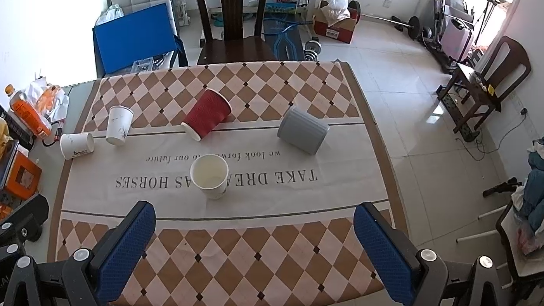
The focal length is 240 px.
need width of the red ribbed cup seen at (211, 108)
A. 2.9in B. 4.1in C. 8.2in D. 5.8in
A
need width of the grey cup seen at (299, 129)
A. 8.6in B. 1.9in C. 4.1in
C
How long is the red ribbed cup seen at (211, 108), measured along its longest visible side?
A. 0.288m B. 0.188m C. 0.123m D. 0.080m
C
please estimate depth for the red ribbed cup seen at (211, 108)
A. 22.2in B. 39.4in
A
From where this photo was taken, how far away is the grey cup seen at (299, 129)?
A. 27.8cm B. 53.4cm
B
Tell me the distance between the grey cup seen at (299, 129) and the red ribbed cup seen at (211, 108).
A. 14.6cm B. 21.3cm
B
